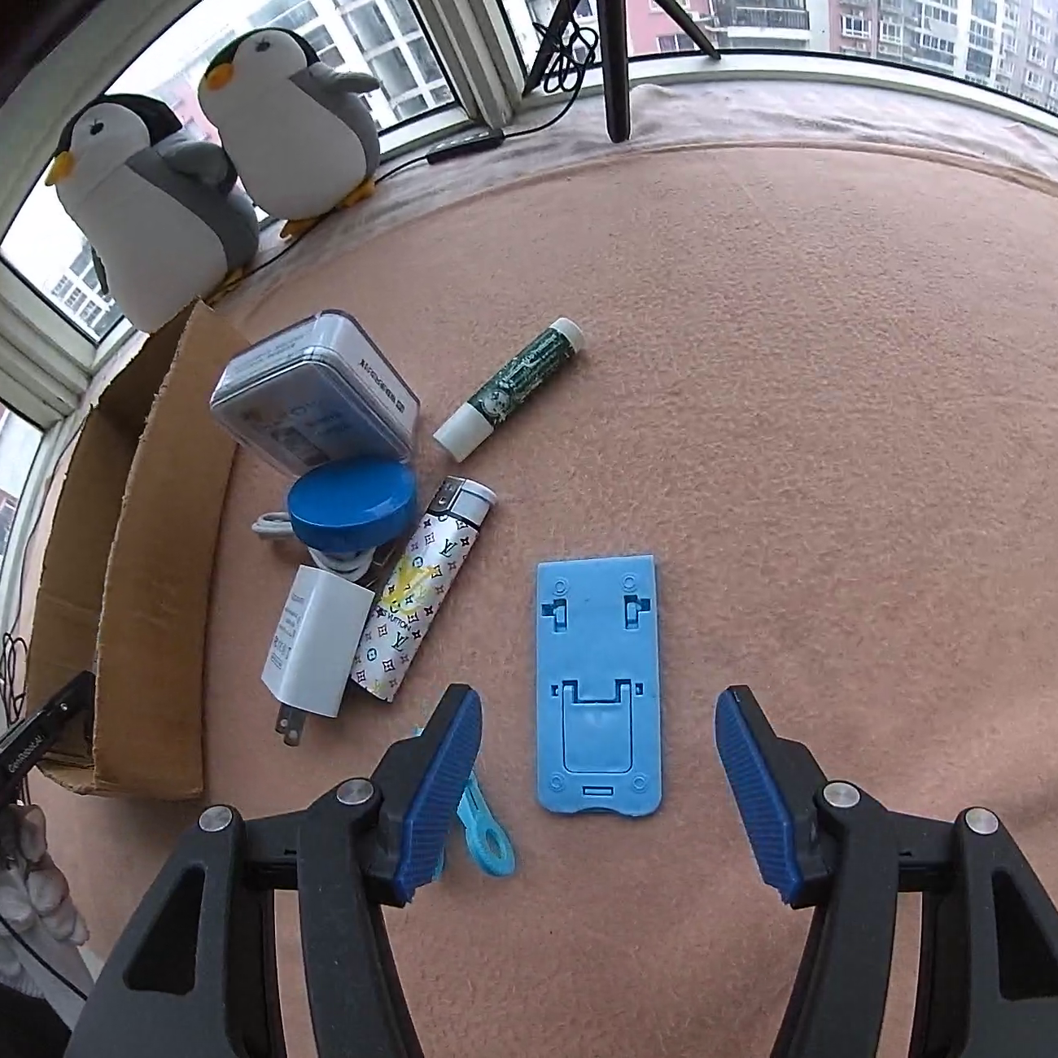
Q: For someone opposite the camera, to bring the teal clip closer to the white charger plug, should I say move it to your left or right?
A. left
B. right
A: B
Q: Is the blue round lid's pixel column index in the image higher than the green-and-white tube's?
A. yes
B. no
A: B
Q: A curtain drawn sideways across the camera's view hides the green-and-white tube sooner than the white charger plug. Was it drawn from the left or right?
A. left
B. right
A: B
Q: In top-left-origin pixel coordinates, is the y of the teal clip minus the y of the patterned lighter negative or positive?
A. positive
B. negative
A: A
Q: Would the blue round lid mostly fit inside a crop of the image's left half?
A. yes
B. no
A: A
